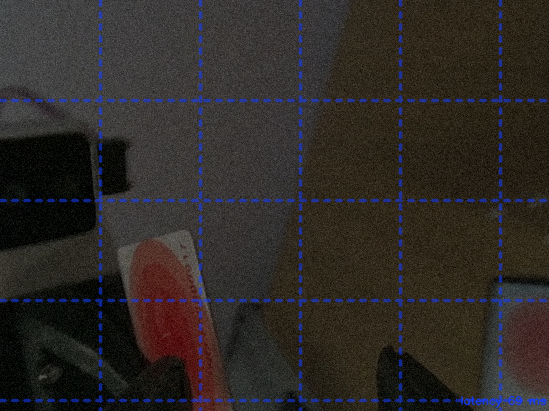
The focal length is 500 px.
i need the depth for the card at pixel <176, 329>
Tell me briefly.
I'd say 4.7 inches.

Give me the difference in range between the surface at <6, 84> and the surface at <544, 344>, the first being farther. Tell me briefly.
12.2 inches.

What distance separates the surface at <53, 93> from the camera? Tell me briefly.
23.6 inches.

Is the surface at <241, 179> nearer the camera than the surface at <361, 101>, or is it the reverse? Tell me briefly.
It looks like the surface at <361, 101> is nearer.

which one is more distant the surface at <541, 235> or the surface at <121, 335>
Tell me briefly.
My answer is the surface at <541, 235>.

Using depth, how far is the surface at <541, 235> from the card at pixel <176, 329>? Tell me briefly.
Approximately 10.4 inches.

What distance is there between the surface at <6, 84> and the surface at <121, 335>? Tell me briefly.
My estimate is 21.1 inches.

